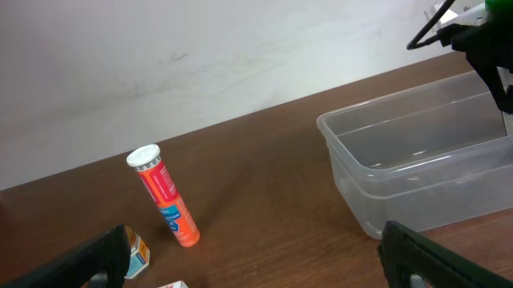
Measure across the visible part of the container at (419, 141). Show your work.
Actual span: about 15.5 cm
Opposite edges: (403, 91), (441, 224)
Span in the image = sqrt((441 - 403)^2 + (224 - 91)^2) = 138 px
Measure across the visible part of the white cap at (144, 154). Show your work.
Actual span: about 3.2 cm
Opposite edges: (128, 162), (158, 148)
Span in the image = sqrt((158 - 128)^2 + (162 - 148)^2) = 33 px
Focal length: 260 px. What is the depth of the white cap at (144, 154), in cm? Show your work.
Depth = focal length * actual span / span in the image = 260 * 3.2 / 33 = 25.2 cm
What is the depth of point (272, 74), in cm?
60.5
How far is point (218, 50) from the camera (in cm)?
56.1
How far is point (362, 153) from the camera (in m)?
0.34
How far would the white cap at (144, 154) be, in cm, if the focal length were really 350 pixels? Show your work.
Depth = focal length * actual span / span in the image = 350 * 3.2 / 33 = 33.9 cm
